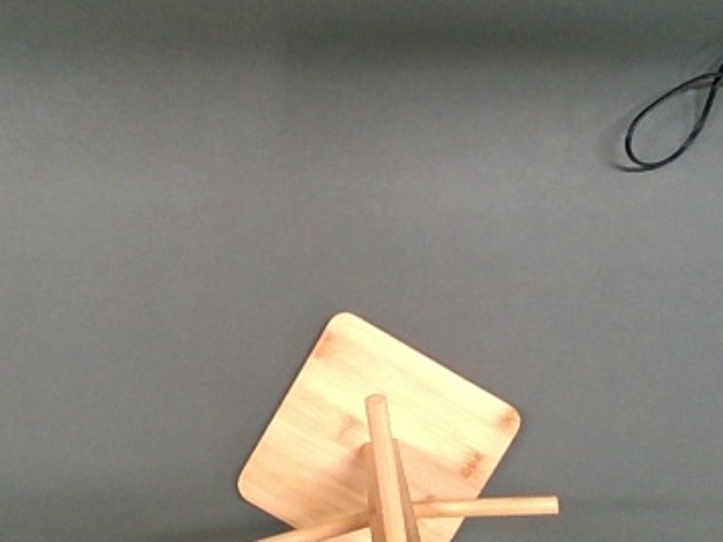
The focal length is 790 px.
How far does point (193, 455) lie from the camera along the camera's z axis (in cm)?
59.6

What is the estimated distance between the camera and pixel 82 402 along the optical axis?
0.593 metres

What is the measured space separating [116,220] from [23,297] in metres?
0.095

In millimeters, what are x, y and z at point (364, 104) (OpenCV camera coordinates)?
(1, -125, 600)

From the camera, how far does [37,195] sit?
1.940ft

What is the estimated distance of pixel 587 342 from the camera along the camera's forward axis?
606 millimetres

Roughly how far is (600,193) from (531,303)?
97 millimetres

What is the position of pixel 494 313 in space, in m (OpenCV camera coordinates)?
(0.100, 0.033, 0.603)

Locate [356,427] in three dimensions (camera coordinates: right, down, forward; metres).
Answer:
(-0.004, 0.118, 0.590)

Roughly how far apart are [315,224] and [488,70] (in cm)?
17.4

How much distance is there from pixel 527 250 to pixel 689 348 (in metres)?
0.143

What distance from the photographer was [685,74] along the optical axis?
607 mm

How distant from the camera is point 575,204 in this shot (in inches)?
23.82

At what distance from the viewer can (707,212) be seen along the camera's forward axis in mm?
608

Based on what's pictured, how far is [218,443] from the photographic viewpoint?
0.597 meters

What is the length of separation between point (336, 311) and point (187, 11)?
255 millimetres

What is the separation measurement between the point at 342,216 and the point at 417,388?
5.58 inches

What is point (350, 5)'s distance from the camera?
0.599 meters
